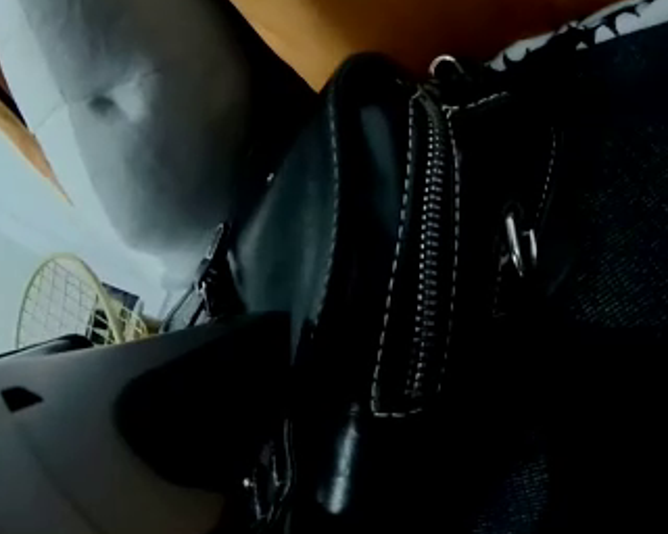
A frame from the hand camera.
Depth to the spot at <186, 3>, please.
20.8 centimeters.
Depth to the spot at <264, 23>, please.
19.6 centimeters.
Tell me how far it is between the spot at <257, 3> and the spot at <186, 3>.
8.6 centimeters.
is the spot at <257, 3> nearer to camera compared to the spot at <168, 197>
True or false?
True.
